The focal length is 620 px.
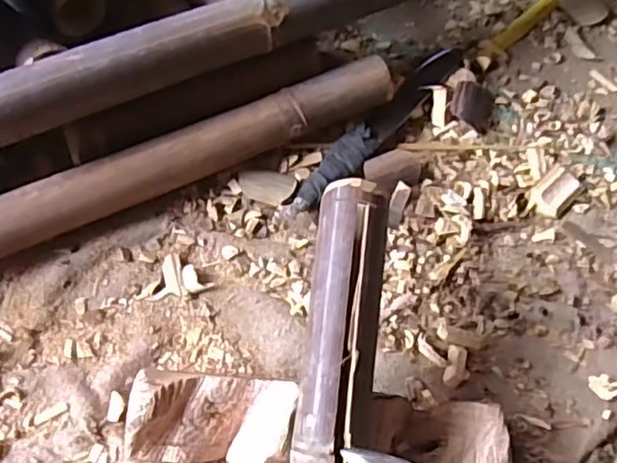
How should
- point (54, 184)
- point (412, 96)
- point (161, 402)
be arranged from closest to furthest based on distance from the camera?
point (161, 402)
point (54, 184)
point (412, 96)

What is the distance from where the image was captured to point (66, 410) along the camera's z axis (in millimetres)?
518

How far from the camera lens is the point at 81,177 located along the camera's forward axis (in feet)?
1.783

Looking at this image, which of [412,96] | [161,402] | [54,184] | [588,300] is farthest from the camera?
[412,96]

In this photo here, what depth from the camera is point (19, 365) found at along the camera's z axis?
528 millimetres

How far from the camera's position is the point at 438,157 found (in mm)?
651

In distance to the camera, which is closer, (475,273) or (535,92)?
(475,273)

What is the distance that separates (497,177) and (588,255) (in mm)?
113

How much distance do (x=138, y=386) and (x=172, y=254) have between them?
0.142 meters

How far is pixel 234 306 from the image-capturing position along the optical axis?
0.565 m

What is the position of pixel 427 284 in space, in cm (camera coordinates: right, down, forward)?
(11.2, 5.0, 59.6)

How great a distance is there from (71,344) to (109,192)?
0.143m

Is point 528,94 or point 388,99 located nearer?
point 388,99

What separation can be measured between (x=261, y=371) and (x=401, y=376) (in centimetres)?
12.4

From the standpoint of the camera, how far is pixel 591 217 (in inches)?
25.19

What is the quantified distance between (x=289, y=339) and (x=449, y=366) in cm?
14.4

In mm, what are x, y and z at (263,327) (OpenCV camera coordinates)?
(-42, 88, 559)

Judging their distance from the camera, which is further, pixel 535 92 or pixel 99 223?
pixel 535 92

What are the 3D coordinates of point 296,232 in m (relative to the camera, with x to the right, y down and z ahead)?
(-0.013, 0.001, 0.604)

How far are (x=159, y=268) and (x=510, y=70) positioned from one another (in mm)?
445

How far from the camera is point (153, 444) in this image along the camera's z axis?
48.4cm

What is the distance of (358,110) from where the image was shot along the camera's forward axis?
62.4 centimetres

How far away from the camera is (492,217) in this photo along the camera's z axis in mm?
628
